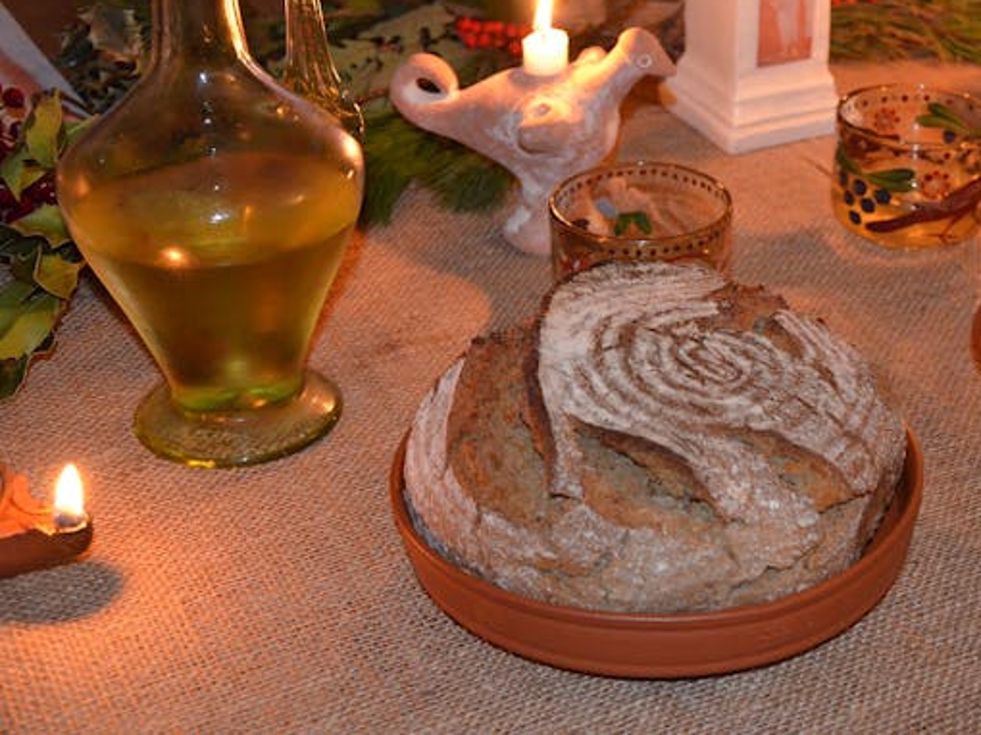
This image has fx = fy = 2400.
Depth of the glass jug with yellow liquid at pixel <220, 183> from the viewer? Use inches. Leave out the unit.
46.4
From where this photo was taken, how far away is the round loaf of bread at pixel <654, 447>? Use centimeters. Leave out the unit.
103.6
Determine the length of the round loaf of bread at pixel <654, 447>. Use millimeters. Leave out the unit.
220
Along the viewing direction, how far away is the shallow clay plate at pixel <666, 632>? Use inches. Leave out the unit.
40.6
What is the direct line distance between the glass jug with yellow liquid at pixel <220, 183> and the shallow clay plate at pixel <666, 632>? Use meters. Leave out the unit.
0.332
